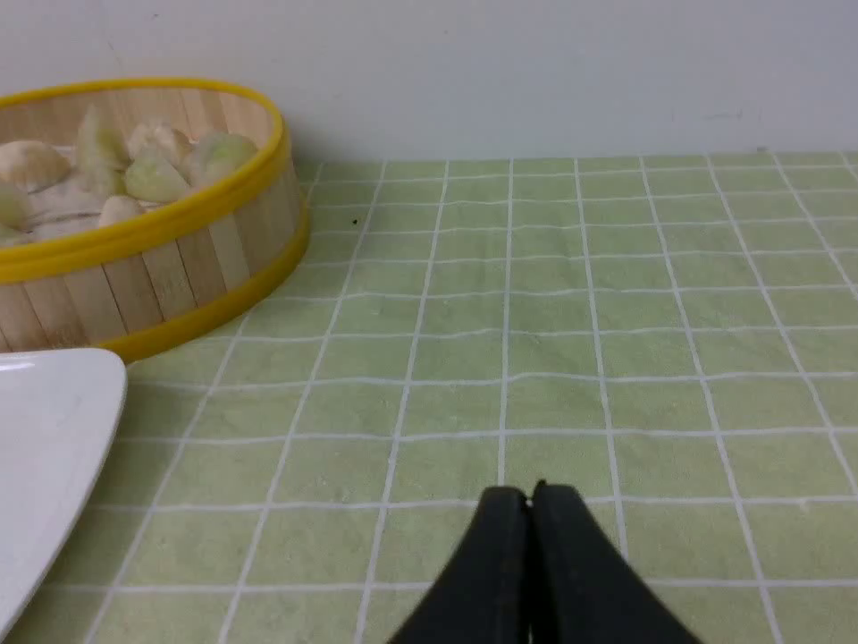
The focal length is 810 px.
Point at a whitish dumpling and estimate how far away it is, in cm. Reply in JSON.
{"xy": [26, 164], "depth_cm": 52.5}
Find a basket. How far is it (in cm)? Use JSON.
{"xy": [125, 287], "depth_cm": 39.9}
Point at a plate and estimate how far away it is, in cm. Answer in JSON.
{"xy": [14, 410], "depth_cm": 37.6}
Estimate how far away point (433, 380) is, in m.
0.394
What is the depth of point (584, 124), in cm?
59.1
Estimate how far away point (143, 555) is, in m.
0.312
